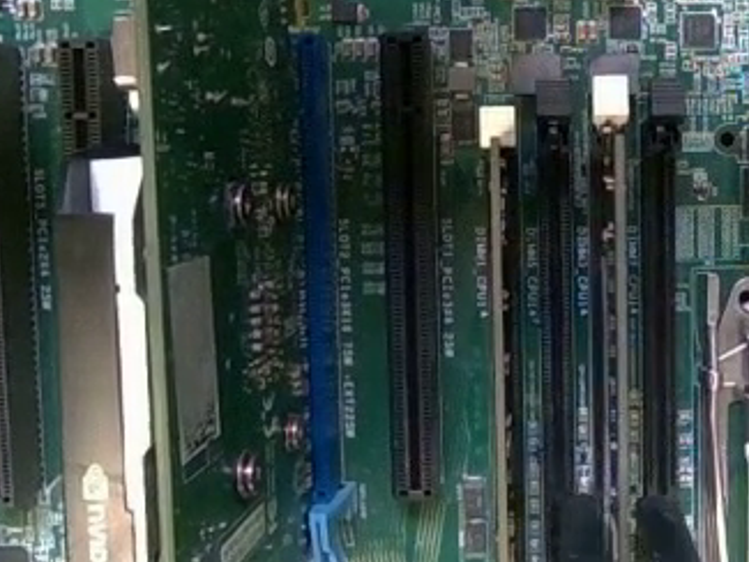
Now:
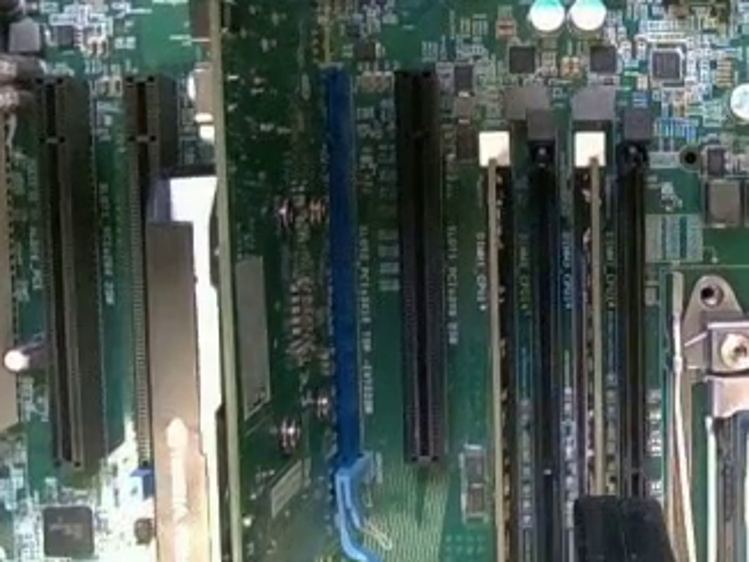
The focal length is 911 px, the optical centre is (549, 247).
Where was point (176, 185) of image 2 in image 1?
[98, 168]
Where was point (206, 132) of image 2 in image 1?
[133, 100]
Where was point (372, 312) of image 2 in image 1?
[354, 320]
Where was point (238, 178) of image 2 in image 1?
[173, 158]
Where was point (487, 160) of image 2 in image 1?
[489, 139]
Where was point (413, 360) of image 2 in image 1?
[402, 376]
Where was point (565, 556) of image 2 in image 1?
out of view
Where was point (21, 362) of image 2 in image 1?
out of view
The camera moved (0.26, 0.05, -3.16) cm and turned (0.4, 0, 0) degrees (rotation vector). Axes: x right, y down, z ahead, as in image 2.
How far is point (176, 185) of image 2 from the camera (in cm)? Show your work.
In image 1: (98, 168)
Lens distortion: small
With the camera's turn undone = (98, 168) rotated by (-0.4, 0, 0) degrees = (98, 174)
Parallax in x = 98 − 176 = -78 px
Pixels from centre = 98 − 549 = -451 px
Depth = (focal length × move right − pixels from centre × move ahead) / parallax = (911 × 0.26 − (-451) × (-3.16)) / (-78) = (236.86 − 1425.16) / (-78) = -1188.3 / (-78) = 15.2 cm
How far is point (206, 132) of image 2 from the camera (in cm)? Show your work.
In image 1: (133, 100)
Lens distortion: small
With the camera's turn undone = (133, 100) rotated by (-0.4, 0, 0) degrees = (133, 107)
Parallax in x = 133 − 206 = -73 px
Pixels from centre = 133 − 549 = -416 px
Depth = (focal length × move right − pixels from centre × move ahead) / parallax = (911 × 0.26 − (-416) × (-3.16)) / (-73) = (236.86 − 1314.56) / (-73) = -1077.7 / (-73) = 14.8 cm
